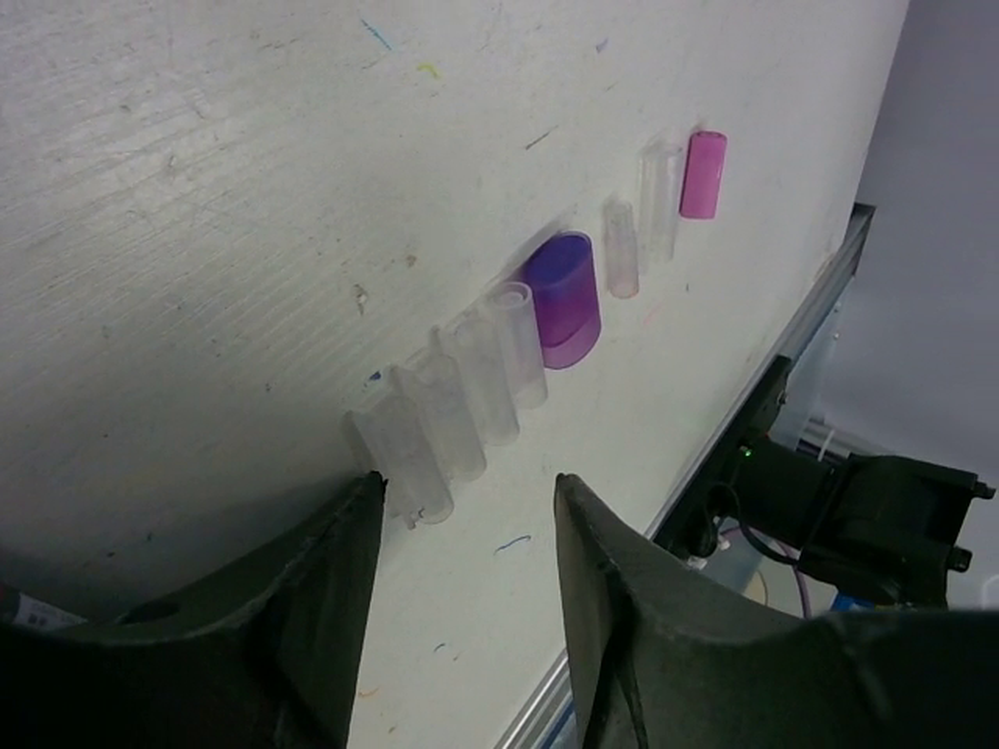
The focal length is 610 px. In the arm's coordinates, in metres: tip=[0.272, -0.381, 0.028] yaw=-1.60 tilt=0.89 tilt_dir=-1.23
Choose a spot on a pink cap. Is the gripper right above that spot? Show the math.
Pink cap: at (706, 155)
Spot straight below the gripper: (420, 447)
Error right in the image ~ 0.141 m
Error up in the image ~ 0.052 m
Image right, in the arm's axes = (cos(yaw), sin(yaw)) = (cos(-1.60), sin(-1.60)) = (-0.029, -1.000)
Image up, in the arm's axes = (-sin(yaw), cos(yaw)) = (1.000, -0.029)
Move = error right * image right + error up * image up = 0.141 * (-0.029, -1.000) + 0.052 * (1.000, -0.029) = (0.048, -0.143) m
New position = tip + move = (0.272, -0.381) + (0.048, -0.143) = (0.320, -0.524) m
Distance to move = sqrt(0.048**2 + (-0.143)**2) = 0.151 m
Lined up (within 0.02 m)? 0.151 >= 0.02, so no
